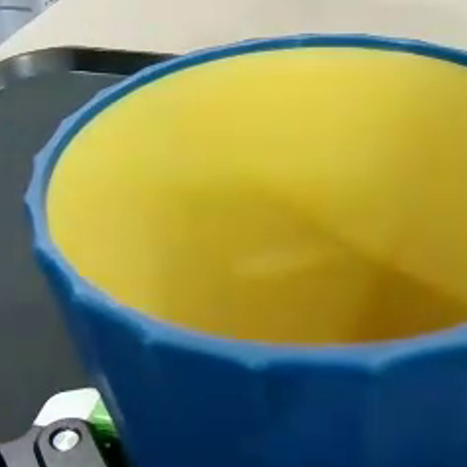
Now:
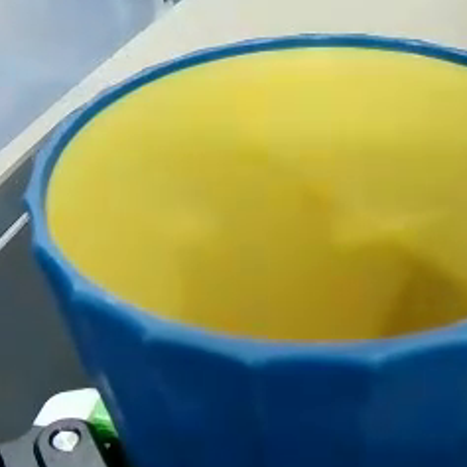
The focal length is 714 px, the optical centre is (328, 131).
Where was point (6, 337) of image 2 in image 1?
out of view
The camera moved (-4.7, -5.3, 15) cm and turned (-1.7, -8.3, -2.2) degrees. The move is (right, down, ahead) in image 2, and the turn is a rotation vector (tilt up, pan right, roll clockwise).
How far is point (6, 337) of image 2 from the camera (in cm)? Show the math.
Same point in image 1: out of view, so can't triangulate
Estimated depth: about 21.9 cm
